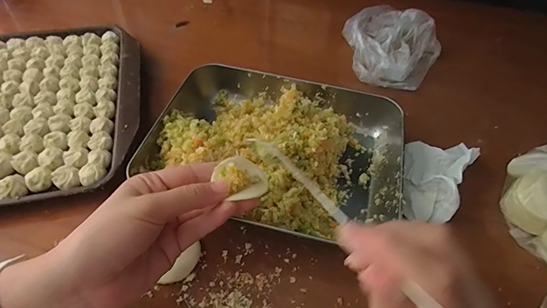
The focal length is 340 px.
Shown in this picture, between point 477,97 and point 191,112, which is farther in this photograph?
point 477,97

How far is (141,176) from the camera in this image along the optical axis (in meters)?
0.269

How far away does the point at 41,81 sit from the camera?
1.426 feet

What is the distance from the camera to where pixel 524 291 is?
30.9cm

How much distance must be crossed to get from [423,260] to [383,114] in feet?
0.944

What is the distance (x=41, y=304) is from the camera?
0.208m

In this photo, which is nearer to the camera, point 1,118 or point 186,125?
point 186,125

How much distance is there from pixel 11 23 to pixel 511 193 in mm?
774

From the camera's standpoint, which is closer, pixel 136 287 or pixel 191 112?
pixel 136 287

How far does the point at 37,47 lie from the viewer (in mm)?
478

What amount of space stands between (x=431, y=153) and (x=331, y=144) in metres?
0.119

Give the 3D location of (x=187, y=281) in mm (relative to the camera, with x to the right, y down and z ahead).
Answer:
(-76, 113, 299)

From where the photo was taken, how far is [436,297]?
13.2 cm

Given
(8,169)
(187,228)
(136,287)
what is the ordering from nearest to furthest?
(136,287), (187,228), (8,169)

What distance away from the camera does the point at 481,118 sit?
1.477 ft

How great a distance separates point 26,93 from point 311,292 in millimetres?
410

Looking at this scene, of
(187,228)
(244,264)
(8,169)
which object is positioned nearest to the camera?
(187,228)

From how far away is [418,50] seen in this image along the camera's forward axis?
0.506 meters

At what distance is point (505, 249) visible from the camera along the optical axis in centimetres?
33.7

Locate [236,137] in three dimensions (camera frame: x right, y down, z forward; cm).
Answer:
(-3.7, -1.7, 34.1)

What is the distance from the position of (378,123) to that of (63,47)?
44.6 cm

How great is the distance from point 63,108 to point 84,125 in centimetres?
4.0

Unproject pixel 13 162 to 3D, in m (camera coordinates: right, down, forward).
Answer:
(-0.270, 0.009, 0.352)
